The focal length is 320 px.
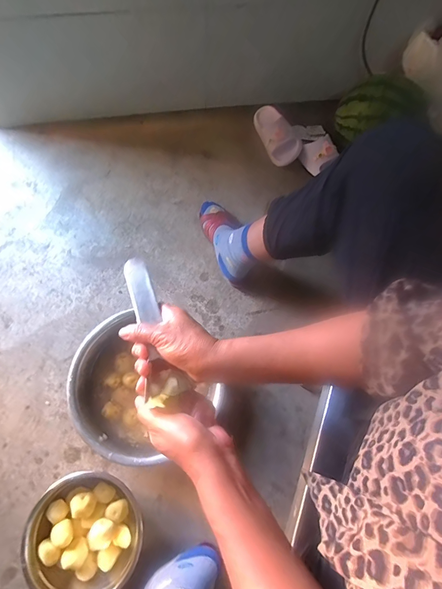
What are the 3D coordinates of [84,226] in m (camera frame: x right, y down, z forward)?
(-0.353, -0.177, 0.822)

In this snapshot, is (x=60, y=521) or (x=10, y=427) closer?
(x=60, y=521)

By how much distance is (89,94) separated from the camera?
35.77 inches

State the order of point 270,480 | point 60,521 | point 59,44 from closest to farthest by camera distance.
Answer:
1. point 60,521
2. point 270,480
3. point 59,44

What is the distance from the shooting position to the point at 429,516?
20.1 cm

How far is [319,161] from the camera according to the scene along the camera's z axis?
89.5 cm

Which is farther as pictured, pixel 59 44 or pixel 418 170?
pixel 59 44

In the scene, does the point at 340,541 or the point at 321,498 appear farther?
the point at 321,498

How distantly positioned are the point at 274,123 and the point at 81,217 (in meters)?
0.588

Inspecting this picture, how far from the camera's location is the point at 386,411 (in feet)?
0.985

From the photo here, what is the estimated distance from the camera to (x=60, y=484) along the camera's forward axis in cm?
57.2

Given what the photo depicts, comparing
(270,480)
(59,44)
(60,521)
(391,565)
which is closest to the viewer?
(391,565)

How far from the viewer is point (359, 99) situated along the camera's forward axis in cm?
80.3

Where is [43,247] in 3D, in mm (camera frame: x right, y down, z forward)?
(-447, -118, 797)

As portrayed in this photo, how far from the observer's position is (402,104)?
795 mm

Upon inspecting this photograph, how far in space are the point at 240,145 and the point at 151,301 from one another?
696 millimetres

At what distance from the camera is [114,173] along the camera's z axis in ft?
2.904

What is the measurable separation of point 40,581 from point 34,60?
113.5 centimetres

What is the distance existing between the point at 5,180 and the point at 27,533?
2.725ft

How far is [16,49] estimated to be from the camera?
0.796 metres

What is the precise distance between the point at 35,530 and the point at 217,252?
0.621 meters

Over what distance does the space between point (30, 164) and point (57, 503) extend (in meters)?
0.840

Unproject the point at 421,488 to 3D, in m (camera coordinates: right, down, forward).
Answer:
(0.134, 0.130, 0.212)
